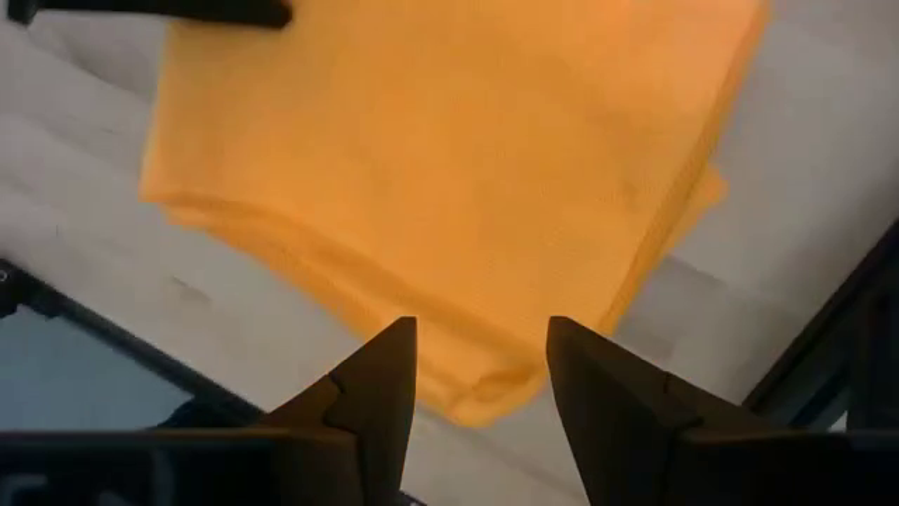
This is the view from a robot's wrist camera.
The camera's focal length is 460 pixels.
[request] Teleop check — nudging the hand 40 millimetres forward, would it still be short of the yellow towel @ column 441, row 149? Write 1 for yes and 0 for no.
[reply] 1
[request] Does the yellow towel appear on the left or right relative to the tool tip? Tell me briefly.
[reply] My answer: left.
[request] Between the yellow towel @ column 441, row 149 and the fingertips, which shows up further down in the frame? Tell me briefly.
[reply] In the frame, the fingertips appear further down.
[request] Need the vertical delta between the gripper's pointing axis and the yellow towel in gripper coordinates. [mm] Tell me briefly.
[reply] 31 millimetres up relative to the gripper axis.
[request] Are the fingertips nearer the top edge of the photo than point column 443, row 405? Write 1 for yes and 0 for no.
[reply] 1.
